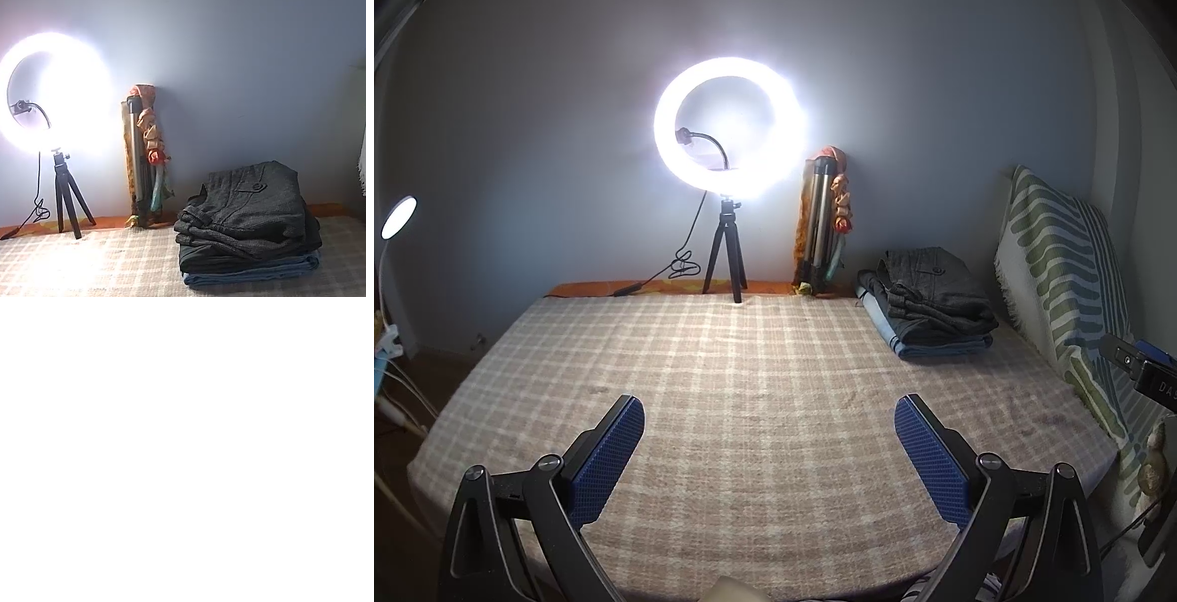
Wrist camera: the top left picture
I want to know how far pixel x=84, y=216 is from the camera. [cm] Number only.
73.7

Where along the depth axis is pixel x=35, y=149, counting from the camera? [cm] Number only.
64.0

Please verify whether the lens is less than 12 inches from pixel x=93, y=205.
No

